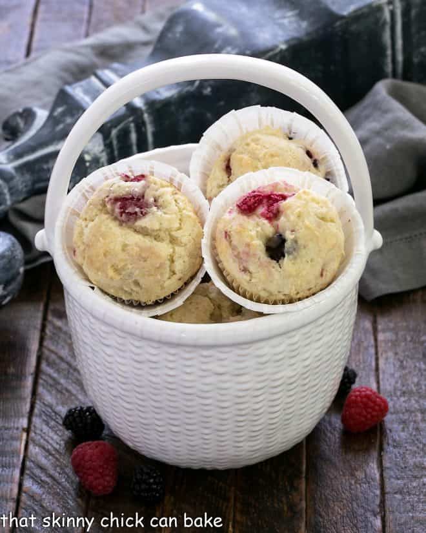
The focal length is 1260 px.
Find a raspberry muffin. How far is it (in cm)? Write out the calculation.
Position in the image: (138, 239)
Endpoints: (88, 201), (191, 276)
Span in pixels = √((191 - 88)² + (276 - 201)²) = 127 px
Physical span ≈ 6.1 cm
Depth = focal length · physical span / span in pixels = 1260 · 6.1 / 127 = 60.5 cm
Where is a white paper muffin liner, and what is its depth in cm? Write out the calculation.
Position in the image: (135, 169)
Endpoints: (114, 163), (166, 311)
Span in pixels = √((166 - 114)² + (311 - 163)²) = 157 px
Physical span ≈ 7.9 cm
Depth = focal length · physical span / span in pixels = 1260 · 7.9 / 157 = 63.4 cm
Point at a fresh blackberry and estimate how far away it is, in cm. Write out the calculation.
Position in the image: (84, 423)
Endpoints: (66, 414), (102, 432)
Span in pixels = √((102 - 66)² + (432 - 414)²) = 40 px
Physical span ≈ 2.2 cm
Depth = focal length · physical span / span in pixels = 1260 · 2.2 / 40 = 69.3 cm
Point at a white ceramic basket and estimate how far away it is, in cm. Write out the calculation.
Position in the image: (210, 361)
Endpoints: (206, 57), (216, 468)
Span in pixels = √((216 - 206)² + (468 - 57)²) = 411 px
Physical span ≈ 20.0 cm
Depth = focal length · physical span / span in pixels = 1260 · 20.0 / 411 = 61.3 cm
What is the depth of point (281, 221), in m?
0.60
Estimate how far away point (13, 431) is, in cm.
70.5
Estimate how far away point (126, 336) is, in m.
0.60
